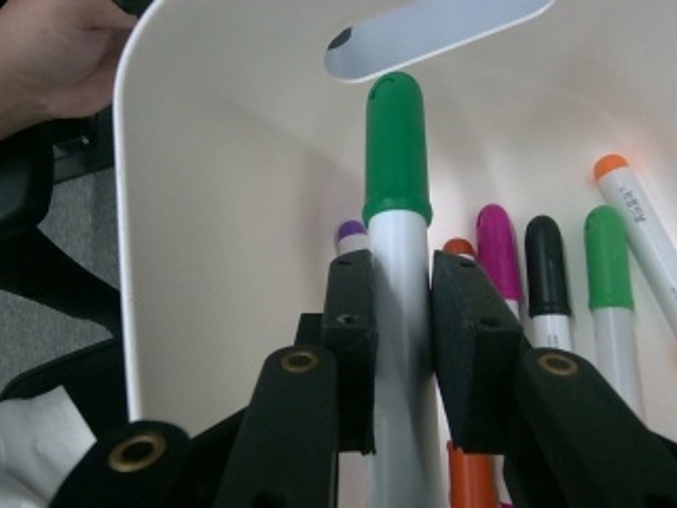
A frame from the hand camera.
If a robot misplaced the green-capped marker near (606, 233) onto the magenta-capped marker near (496, 250)'s location, which direction in the image fixes it, right or left?
[A] left [B] right
B
Which half, top or bottom, does the green-capped marker near (606, 233) occupy after the frame is given a three-quarter turn anticlockwise?
[A] top [B] bottom
B
